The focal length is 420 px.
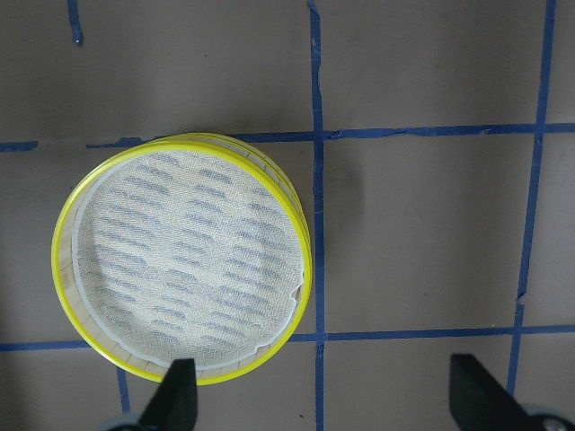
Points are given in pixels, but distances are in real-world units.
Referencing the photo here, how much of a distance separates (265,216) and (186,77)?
17.6cm

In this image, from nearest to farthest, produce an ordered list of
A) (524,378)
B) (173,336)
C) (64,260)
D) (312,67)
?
(64,260), (173,336), (312,67), (524,378)

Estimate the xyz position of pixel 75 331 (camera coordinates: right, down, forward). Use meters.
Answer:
(-0.255, 0.139, 0.499)

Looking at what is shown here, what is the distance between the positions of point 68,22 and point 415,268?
0.450m

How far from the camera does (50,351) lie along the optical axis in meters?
0.505

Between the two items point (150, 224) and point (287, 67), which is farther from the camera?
point (287, 67)

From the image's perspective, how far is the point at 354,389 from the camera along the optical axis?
0.516 m

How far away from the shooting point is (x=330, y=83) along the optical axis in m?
0.431

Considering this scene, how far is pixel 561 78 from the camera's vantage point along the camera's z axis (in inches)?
16.95

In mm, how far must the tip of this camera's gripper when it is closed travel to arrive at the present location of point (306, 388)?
389

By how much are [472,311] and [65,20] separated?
21.38 inches

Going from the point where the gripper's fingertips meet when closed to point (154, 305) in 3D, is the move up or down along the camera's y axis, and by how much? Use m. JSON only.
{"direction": "down", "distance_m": 0.028}

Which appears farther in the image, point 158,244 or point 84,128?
point 84,128

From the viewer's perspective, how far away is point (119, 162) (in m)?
0.347

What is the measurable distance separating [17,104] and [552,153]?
57.2cm

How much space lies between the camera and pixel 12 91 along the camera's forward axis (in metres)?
0.433

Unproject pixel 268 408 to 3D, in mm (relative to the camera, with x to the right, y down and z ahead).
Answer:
(-27, 241, 523)

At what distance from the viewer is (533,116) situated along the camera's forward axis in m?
0.439

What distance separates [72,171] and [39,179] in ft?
0.124

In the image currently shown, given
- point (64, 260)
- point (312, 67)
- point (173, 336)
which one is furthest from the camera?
point (312, 67)

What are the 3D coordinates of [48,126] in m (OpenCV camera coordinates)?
(-0.255, -0.095, 0.441)

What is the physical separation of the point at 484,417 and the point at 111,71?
44.1cm

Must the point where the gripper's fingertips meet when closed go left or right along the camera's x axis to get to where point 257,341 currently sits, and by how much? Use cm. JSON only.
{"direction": "left", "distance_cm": 4.2}

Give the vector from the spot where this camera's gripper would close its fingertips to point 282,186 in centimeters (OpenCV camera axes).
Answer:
(-1.8, -8.3, 19.7)

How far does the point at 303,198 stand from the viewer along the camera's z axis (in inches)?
18.09

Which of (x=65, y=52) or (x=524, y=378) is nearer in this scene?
(x=65, y=52)

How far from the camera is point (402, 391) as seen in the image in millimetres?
518
